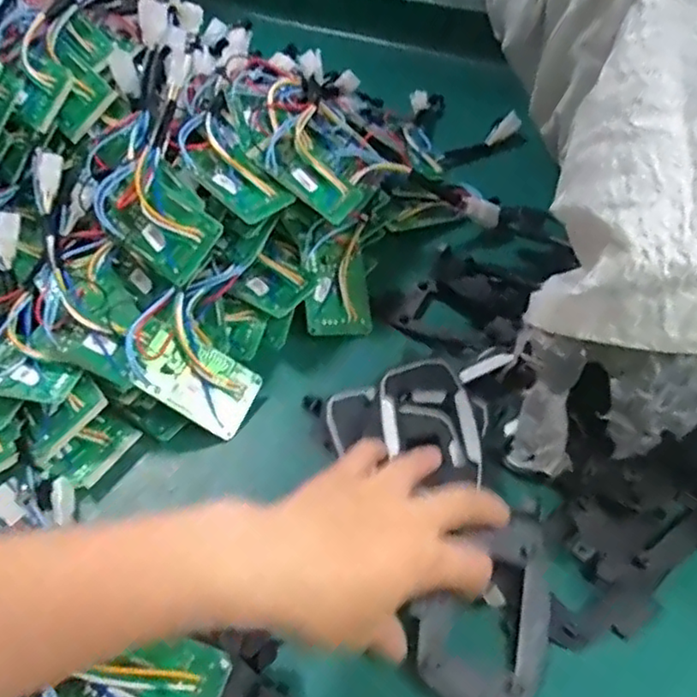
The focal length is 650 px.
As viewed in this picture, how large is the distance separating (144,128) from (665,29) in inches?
13.19

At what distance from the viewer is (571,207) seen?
34.8 cm

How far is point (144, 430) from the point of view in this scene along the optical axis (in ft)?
1.39

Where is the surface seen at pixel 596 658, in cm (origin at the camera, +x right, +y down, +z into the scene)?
(12.2, 15.2, 31.9)

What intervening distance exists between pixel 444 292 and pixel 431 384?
11.6cm

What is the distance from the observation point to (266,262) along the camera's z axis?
1.597 ft

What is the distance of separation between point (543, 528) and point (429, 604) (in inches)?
3.15

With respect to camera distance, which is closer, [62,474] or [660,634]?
[660,634]

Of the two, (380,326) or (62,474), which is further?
(380,326)

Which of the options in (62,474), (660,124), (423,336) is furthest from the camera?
(423,336)

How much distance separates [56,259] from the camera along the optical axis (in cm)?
43.3

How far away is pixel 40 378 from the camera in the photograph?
16.36 inches

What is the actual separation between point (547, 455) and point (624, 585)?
0.08m

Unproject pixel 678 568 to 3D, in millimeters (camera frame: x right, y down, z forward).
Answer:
(176, 118, 348)

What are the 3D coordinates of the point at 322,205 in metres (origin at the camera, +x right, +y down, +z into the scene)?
(-0.019, -0.102, 0.465)

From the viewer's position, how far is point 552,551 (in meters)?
0.35

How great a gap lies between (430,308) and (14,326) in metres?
0.29

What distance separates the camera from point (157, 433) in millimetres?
422

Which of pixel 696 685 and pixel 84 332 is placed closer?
pixel 696 685

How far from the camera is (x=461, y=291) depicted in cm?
50.2

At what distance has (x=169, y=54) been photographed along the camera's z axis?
0.49 meters

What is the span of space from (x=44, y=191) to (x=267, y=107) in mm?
174

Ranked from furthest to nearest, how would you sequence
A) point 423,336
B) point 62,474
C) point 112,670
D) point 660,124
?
1. point 423,336
2. point 62,474
3. point 660,124
4. point 112,670
